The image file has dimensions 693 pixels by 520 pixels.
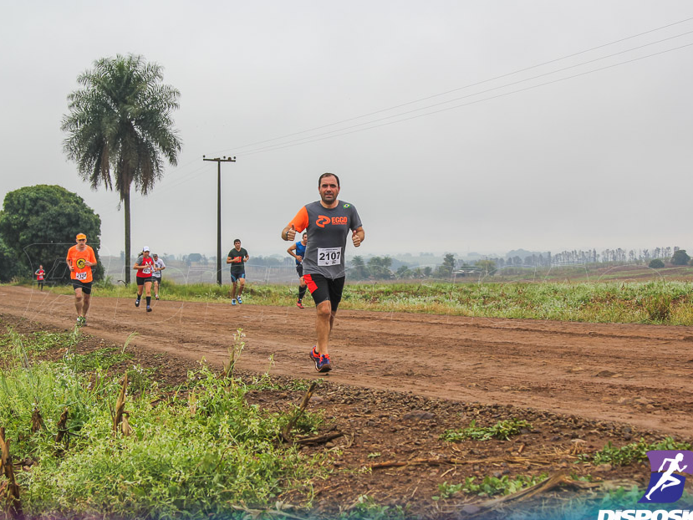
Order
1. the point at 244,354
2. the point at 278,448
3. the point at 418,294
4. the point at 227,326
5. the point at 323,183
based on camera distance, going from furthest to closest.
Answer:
the point at 418,294, the point at 227,326, the point at 244,354, the point at 323,183, the point at 278,448

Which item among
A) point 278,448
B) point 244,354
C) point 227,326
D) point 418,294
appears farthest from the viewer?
point 418,294

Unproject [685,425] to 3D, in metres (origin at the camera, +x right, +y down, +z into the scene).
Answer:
(2.41, 1.17, 4.29)

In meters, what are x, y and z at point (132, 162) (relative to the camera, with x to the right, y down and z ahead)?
(-13.64, -6.20, 37.40)

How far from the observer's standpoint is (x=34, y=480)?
153 inches

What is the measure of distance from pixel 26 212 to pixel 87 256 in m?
48.2

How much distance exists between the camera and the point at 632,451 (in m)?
3.73

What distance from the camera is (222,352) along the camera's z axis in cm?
893

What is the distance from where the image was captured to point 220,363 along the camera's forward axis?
7.90 metres

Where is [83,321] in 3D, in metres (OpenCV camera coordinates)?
(-5.62, 1.31, 12.52)

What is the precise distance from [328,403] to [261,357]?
2846 millimetres

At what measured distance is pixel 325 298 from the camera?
23.2 ft

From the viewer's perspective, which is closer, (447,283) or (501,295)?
(501,295)

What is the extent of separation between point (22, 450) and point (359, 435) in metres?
2.71

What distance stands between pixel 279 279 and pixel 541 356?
1930 centimetres

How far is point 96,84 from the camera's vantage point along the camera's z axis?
3843 cm

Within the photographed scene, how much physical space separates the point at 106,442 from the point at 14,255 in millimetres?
69547

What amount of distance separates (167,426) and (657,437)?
11.0ft

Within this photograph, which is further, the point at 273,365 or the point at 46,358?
the point at 46,358

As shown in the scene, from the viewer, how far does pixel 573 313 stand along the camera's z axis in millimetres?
12965

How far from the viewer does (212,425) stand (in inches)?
177

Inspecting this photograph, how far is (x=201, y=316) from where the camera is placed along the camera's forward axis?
15.6 m

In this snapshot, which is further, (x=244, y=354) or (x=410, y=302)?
(x=410, y=302)
